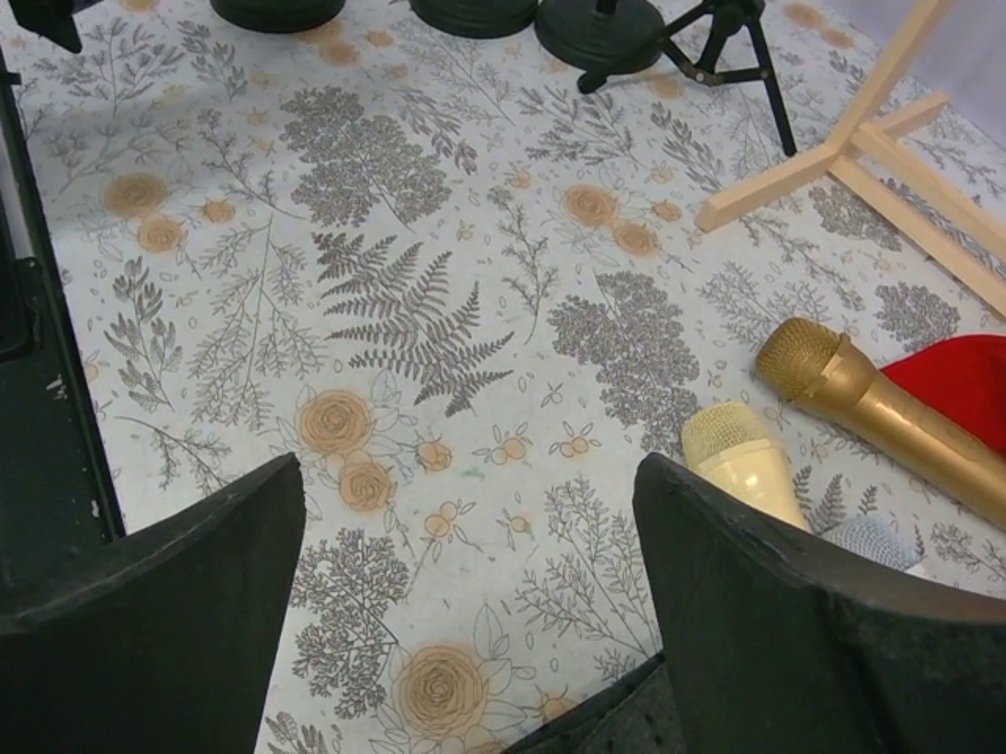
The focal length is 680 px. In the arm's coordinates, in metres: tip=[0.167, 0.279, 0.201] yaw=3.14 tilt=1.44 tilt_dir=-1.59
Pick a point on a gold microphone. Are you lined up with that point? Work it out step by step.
Gold microphone: pixel (815, 368)
Spot straight below the gripper: (437, 648)
Offset right in the picture ≈ 0.200 m
Offset up in the picture ≈ 0.139 m
Picture right, in the arm's axes = (cos(yaw), sin(yaw)) = (cos(3.14), sin(3.14)) = (-1.000, 0.002)
Picture up, in the arm's axes = (-sin(yaw), cos(yaw)) = (-0.002, -1.000)
Move = offset right * picture right + offset up * picture up = 0.200 * (-1.000, 0.002) + 0.139 * (-0.002, -1.000) = (-0.200, -0.139) m
Goal = tip + move = (0.167, 0.279) + (-0.200, -0.139) = (-0.033, 0.140) m
Length of the move = sqrt((-0.200)^2 + (-0.139)^2) = 0.244 m
Lined up (within 0.02 m)? 0.244 >= 0.02, so no
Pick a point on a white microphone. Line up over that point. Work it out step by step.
White microphone: pixel (736, 459)
Spot straight below the gripper: (437, 648)
Offset right in the picture ≈ 0.142 m
Offset up in the picture ≈ 0.081 m
Picture right, in the arm's axes = (cos(yaw), sin(yaw)) = (cos(3.14), sin(3.14)) = (-1.000, 0.002)
Picture up, in the arm's axes = (-sin(yaw), cos(yaw)) = (-0.002, -1.000)
Move = offset right * picture right + offset up * picture up = 0.142 * (-1.000, 0.002) + 0.081 * (-0.002, -1.000) = (-0.142, -0.081) m
Goal = tip + move = (0.167, 0.279) + (-0.142, -0.081) = (0.025, 0.198) m
Length of the move = sqrt((-0.142)^2 + (-0.081)^2) = 0.163 m
Lined up to begin with (within 0.02 m)? 0.163 >= 0.02, so no
